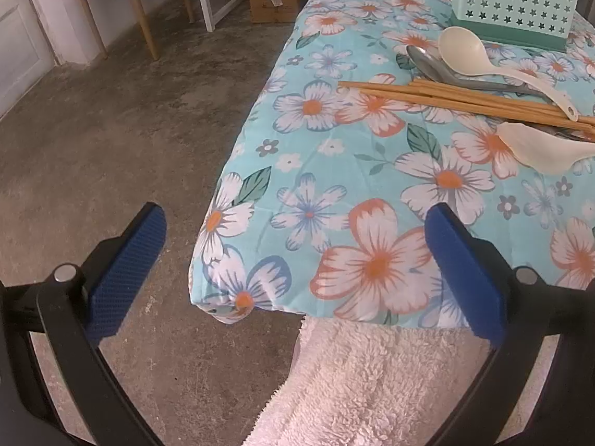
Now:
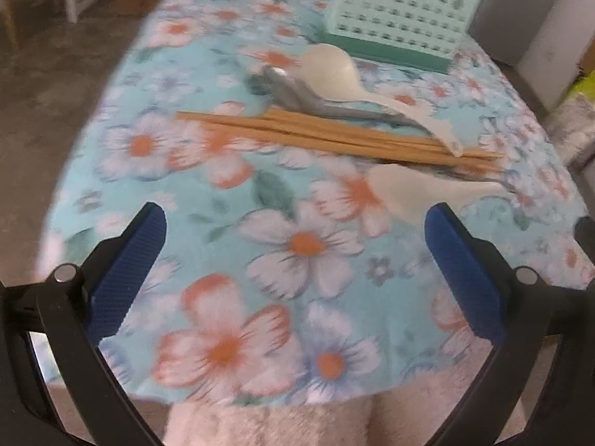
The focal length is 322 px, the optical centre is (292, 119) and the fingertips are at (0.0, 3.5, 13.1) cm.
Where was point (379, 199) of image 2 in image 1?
[508, 149]
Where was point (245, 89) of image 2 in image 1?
[393, 65]
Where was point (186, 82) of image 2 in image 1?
[343, 61]
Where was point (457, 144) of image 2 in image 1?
[573, 111]
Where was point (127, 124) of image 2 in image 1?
[296, 93]
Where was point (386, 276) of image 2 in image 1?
[513, 211]
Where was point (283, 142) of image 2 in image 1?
[428, 103]
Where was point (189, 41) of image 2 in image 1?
[340, 30]
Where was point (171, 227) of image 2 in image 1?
[339, 163]
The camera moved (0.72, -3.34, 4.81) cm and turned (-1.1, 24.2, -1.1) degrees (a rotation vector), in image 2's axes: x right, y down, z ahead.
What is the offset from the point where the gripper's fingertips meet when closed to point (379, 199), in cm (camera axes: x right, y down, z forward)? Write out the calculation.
In image 1: (508, 149)
Lens distortion: significant, but it mostly cancels in the depth
Without the rotation = (508, 149) rotated by (1.1, -24.2, 1.1) degrees = (346, 141)
Parallax in y = 141 - 199 = -58 px
Pixels from centre = 141 - 119 = 22 px
Depth = (focal length * move down - pixels from centre * move ahead) / parallax = (322 * (-3.34) - 22 * 4.81) / (-58) = (-1075.48 - 105.82) / (-58) = -1181.3 / (-58) = 20.4 cm
Right of the camera: about 5.9 cm
Down from the camera: about 5.4 cm
Offset = (right, down, depth) - fingertips = (5.9, 5.4, 20.4) - (0.0, 3.5, 13.1) = (5.9, 1.9, 7.3) cm
Between the fingers? no
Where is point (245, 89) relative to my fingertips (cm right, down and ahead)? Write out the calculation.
In image 1: (393, 65)
Lens distortion: too large to triangulate
Depth by eye: about 26.1 cm
Right of the camera = (x - centre x) * depth / focal length = (245 - 292) * 26.1 / 322 = -3.8 cm
Down from the camera = (y - centre y) * depth / focal length = (89 - 119) * 26.1 / 322 = -2.4 cm
Offset = (right, down, depth) - fingertips = (-3.8, -2.4, 26.1) - (0.0, 3.5, 13.1) = (-3.8, -5.9, 13.0) cm
Between the fingers? no
